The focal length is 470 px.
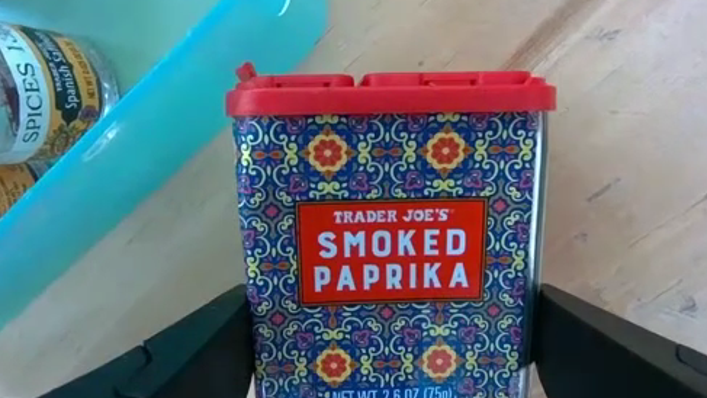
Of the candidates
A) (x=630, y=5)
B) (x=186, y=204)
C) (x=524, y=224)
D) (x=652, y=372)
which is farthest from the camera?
(x=186, y=204)

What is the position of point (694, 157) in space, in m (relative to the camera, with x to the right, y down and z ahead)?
(0.085, -0.010, 0.117)

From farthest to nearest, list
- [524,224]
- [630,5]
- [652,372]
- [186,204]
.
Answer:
[186,204] → [630,5] → [524,224] → [652,372]

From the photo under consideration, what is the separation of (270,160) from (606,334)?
0.06 m

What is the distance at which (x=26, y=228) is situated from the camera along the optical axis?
12.6cm

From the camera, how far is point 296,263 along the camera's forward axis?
0.09m

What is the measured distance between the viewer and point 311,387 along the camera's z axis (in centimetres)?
9.3

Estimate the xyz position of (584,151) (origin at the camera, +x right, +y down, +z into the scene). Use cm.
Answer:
(6.0, -1.2, 12.3)

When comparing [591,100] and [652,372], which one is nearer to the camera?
[652,372]

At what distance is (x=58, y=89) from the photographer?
13.9 centimetres

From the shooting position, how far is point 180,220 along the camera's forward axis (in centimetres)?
16.1

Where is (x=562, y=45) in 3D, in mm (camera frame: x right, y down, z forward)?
(53, -39, 120)

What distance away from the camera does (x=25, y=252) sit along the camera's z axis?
0.456 ft

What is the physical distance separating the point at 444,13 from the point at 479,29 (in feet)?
0.03

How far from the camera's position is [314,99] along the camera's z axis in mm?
82

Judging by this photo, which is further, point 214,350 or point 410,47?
point 410,47

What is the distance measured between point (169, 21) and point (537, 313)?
0.14m

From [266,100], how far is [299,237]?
2.5 centimetres

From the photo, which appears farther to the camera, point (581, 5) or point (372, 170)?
point (581, 5)

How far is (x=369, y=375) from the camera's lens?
3.66 inches

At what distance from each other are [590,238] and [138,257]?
0.15m

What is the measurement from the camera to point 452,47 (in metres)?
0.13

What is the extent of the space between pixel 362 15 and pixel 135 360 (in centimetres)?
10.4
